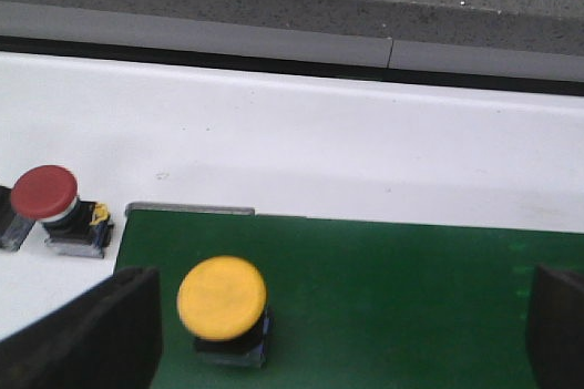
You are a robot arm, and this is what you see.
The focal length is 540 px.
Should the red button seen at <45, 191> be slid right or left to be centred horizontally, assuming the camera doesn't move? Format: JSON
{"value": "right"}
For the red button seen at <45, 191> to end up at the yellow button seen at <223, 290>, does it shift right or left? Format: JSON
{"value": "right"}
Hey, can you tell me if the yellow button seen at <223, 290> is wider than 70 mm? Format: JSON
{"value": false}
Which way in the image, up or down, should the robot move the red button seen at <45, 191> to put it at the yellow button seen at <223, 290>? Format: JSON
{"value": "down"}
